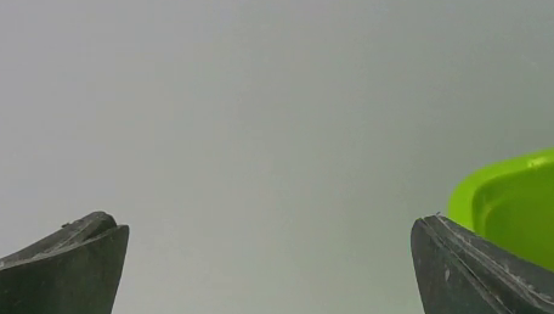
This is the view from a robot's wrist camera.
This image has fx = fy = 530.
the point at 277,63 depth (from camera): 45 cm
the point at 508,97 depth (from camera): 52 cm
the point at 3,39 depth (from camera): 40 cm
the point at 467,56 depth (from camera): 49 cm
the point at 384,206 depth (from camera): 54 cm
the point at 271,222 depth (from camera): 52 cm
sensor-to-point at 196,296 distance: 54 cm
